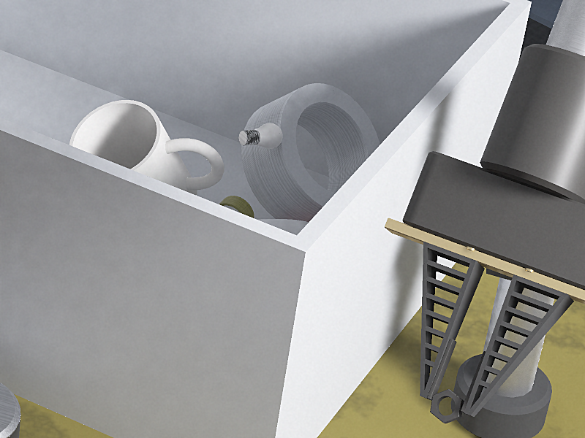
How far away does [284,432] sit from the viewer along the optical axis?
1.567 metres

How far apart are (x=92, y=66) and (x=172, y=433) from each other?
1.594 feet

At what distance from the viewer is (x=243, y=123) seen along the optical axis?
193.2 centimetres

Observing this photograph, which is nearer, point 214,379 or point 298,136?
point 214,379

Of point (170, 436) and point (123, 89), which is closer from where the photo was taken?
point (170, 436)

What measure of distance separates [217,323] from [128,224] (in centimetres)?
8.9

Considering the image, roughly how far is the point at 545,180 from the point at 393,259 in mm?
467

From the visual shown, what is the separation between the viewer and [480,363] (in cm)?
122.1

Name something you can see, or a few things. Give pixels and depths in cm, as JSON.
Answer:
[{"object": "nut", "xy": [436, 402], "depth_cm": 122.5}, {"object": "bulb", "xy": [262, 136], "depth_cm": 174.2}]

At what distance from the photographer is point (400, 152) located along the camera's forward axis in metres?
1.577

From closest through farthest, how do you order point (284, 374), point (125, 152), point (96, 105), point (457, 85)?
point (284, 374)
point (457, 85)
point (125, 152)
point (96, 105)

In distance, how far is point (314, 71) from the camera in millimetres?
1872

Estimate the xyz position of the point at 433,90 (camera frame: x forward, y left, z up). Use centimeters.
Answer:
(163.8, -10.1, 9.2)

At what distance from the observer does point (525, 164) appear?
1.207 metres

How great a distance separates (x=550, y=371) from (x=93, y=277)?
0.394 metres

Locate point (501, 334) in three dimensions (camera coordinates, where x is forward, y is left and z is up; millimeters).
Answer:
(1228, -113, -63)

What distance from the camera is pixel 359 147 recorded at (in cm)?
182.5

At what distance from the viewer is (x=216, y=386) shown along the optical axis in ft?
5.090
